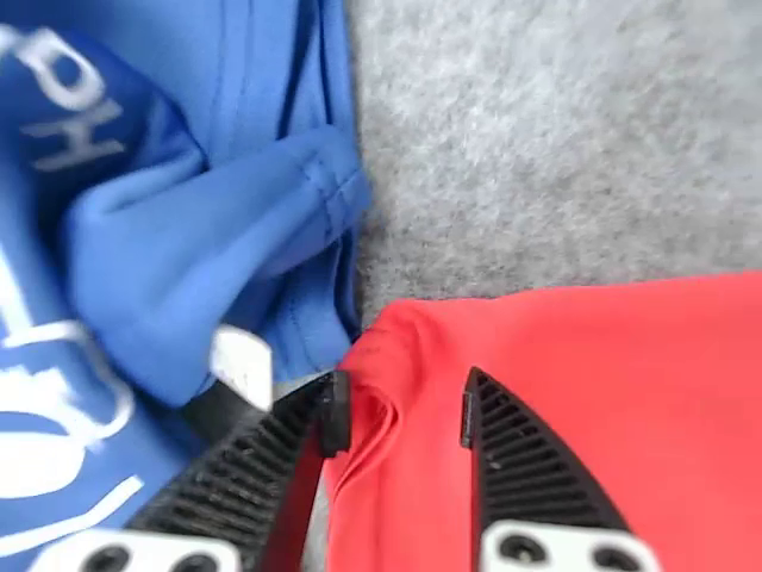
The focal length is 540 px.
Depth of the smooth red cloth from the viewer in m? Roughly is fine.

0.14 m

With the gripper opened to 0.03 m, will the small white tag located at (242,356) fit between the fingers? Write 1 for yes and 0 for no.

1

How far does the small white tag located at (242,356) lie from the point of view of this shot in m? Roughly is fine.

0.11 m

